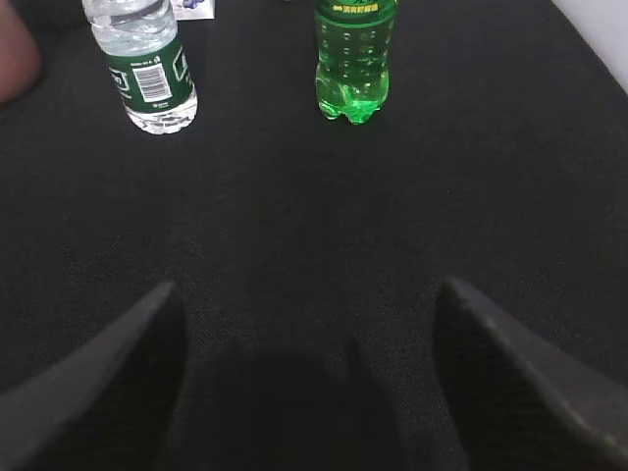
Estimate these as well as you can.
point (172, 20) vs point (248, 146) closest: Point (172, 20).
depth at the green bottle near (355, 58): 14.6 in.
range the green bottle near (355, 58) to point (239, 137): 4.6 in.
point (370, 350)–point (172, 20) distance: 10.3 in.
